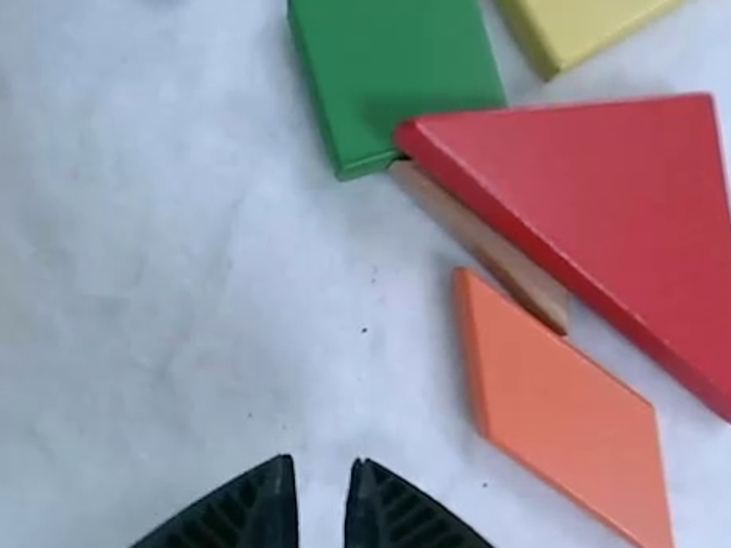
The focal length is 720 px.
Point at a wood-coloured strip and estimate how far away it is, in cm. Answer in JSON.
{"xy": [480, 252], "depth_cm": 14.4}
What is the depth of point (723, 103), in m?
0.151
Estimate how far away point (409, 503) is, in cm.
11.5
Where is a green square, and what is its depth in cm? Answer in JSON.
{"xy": [395, 68], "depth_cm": 13.7}
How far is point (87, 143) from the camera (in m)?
0.142
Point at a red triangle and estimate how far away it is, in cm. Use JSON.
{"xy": [606, 210], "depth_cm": 13.7}
